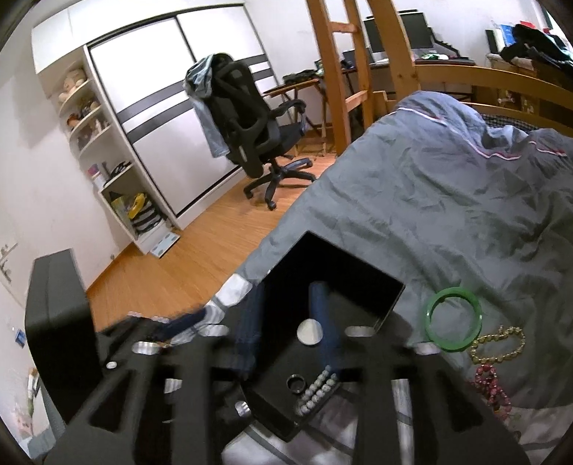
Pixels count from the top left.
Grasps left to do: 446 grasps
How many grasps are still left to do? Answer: 446 grasps
Please report the distance between the lens and the grey bedcover at pixel (454,198). Spell it out. Answer: Two hundred seventy-nine millimetres
Identify whichever of pixel (295,140) and the black tray at pixel (376,290) lies farther from the camera. Answer: Pixel (295,140)
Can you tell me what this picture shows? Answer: A gripper reaches over a bed with a grey cover, where a black box and some jewellery lie, in a bedroom with a wardrobe and a desk chair behind.
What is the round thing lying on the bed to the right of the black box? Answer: It's a green ring that looks like a bangle.
